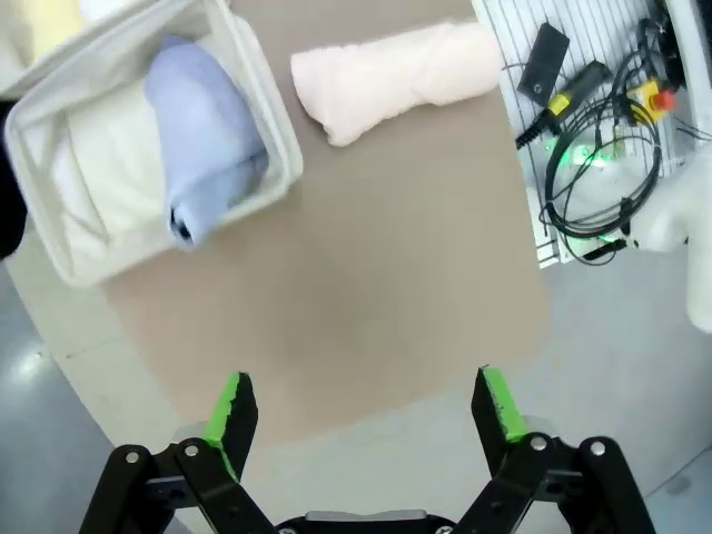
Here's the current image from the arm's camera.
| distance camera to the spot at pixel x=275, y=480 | 1.75 m |
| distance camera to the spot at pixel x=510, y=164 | 0.50 m |
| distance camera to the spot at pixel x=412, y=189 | 0.49 m |
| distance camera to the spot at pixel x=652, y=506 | 2.36 m |
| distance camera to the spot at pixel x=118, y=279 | 0.48 m |
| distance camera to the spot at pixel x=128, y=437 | 1.59 m |
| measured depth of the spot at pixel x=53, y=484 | 1.67 m |
